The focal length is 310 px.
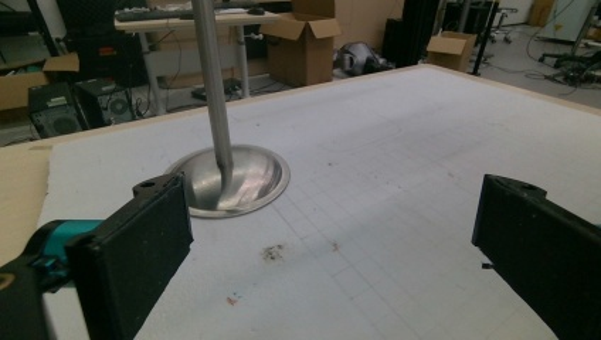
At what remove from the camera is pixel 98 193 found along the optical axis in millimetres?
343

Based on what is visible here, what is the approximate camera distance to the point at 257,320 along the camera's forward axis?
0.219 metres

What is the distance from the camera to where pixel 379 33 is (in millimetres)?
3300

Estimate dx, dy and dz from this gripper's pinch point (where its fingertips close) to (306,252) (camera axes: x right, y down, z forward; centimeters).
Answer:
(-0.4, 6.6, 15.9)

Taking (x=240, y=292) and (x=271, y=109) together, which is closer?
(x=240, y=292)

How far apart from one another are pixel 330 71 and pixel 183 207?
2.528 meters

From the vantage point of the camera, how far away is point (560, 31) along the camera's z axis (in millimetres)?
3613

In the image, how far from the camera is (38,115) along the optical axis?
1306mm

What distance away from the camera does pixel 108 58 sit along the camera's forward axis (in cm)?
234.0

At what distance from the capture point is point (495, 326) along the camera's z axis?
21.6cm

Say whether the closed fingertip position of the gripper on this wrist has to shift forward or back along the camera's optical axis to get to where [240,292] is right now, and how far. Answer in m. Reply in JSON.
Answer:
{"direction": "forward", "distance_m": 0.125}

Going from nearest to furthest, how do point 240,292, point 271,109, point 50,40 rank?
point 240,292
point 271,109
point 50,40

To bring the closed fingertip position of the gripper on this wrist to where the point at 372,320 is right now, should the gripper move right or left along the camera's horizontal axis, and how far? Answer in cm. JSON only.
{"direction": "right", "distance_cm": 4.1}

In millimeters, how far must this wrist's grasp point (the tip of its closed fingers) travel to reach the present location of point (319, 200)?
220

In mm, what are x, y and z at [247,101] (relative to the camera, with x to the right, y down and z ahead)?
(-100, -129, 576)

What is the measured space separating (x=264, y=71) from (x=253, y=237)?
105.15 inches

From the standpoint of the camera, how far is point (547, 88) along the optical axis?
272.9 centimetres

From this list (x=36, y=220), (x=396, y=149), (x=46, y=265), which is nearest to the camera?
(x=46, y=265)

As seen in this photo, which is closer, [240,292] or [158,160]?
[240,292]

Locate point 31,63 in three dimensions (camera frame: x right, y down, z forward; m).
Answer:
(-1.925, -0.766, 2.186)

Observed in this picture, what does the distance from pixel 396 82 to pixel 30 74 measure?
239.5 cm

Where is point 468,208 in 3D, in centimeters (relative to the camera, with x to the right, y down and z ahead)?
(17.6, 4.1, 32.1)

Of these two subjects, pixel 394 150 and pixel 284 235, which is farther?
pixel 394 150

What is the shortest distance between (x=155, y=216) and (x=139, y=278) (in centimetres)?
1.4

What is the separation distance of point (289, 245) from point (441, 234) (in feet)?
0.471

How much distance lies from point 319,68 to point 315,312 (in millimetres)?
2346

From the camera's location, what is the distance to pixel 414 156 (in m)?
0.410
